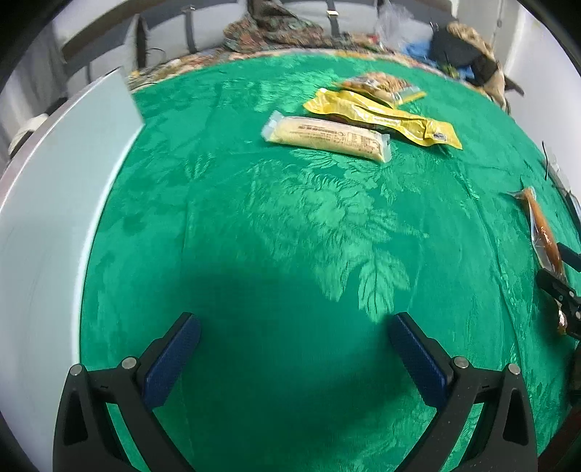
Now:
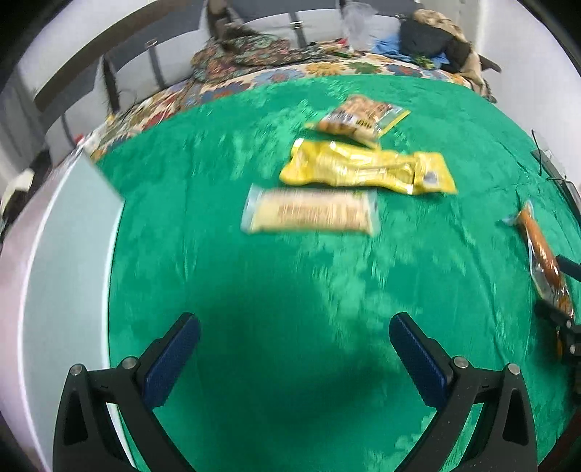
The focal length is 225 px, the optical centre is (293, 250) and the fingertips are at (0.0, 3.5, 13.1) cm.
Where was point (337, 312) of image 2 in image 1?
[345, 217]
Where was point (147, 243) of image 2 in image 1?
[161, 152]
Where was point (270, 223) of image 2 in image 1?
[288, 136]
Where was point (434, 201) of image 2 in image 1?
[441, 157]
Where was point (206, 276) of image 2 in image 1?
[216, 177]
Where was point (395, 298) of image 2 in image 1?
[403, 220]
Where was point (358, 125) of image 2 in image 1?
[379, 88]
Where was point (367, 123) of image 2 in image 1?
[387, 88]
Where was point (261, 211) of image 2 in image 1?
[281, 127]
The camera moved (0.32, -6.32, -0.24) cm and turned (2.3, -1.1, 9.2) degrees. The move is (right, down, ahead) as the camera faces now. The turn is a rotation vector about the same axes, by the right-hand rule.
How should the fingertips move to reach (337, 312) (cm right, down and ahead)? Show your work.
Match in image 1: (345, 217)
Lens distortion: small
With the camera's turn undone = (345, 217) rotated by (-2.3, 1.1, -9.2) degrees = (344, 218)
Disparity in y = 218 − 312 = -94 px
Pixels from centre = 218 − 250 = -32 px
Depth = (focal length × move down − pixels from centre × move ahead) ÷ disparity = (225 × (-6.32) − (-32) × (-0.24)) ÷ (-94) = (-1422 − 7.68) ÷ (-94) = -1429.68 ÷ (-94) = 15.2 cm
Right of the camera ≈ 3.1 cm
Down from the camera ≈ 4.3 cm
From the fingertips = (right, down, depth) − fingertips = (3.1, 4.3, 15.2) − (0.0, 3.5, 13.1) = (3.1, 0.8, 2.1) cm
If I closed now, would that point be between the fingertips? no
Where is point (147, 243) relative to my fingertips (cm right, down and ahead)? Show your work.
Match in image 1: (161, 152)
Lens distortion: too large to triangulate
Estimated depth ≈ 19.3 cm
Right of the camera ≈ -14.8 cm
Down from the camera ≈ -0.7 cm
From the fingertips = (right, down, depth) − fingertips = (-14.8, -0.7, 19.3) − (0.0, 3.5, 13.1) = (-14.8, -4.2, 6.2) cm
If I closed now, would that point be between the fingertips? no
